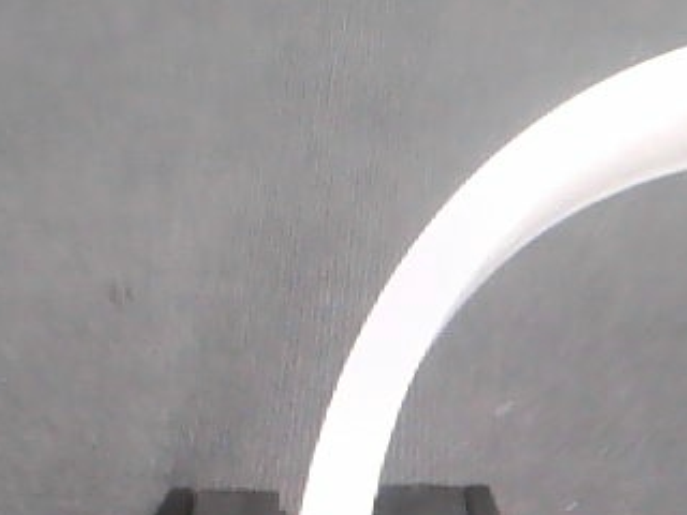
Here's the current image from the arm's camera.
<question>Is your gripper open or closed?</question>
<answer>Your gripper is at least partly open, with its two jaws apart.</answer>
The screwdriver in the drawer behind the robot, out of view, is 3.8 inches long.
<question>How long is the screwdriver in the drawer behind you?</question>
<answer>The screwdriver is 3.8 inches long.</answer>
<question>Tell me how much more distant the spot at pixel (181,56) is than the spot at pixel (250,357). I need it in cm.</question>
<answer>10.8 cm.</answer>
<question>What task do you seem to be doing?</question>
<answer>Grasping or lining up with a curved white object</answer>
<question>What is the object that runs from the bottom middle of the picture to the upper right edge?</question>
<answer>A smooth, white, curved tube-like object</answer>
